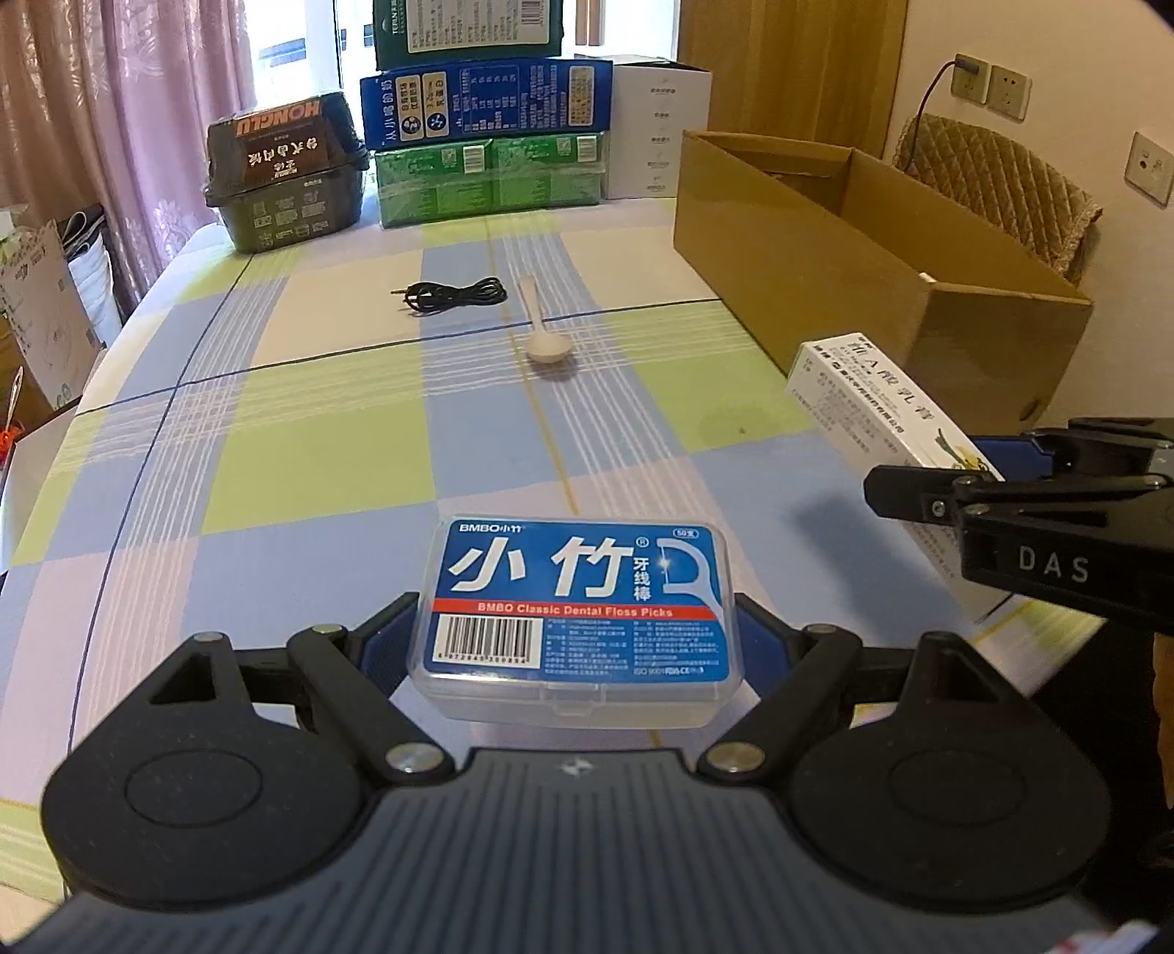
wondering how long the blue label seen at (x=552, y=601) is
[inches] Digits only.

2.9

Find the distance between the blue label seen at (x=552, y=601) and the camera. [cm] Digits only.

13.3

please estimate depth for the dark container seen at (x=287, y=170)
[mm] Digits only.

477

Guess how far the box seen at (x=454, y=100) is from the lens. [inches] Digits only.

19.2

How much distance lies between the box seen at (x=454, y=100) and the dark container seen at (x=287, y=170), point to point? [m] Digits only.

0.199

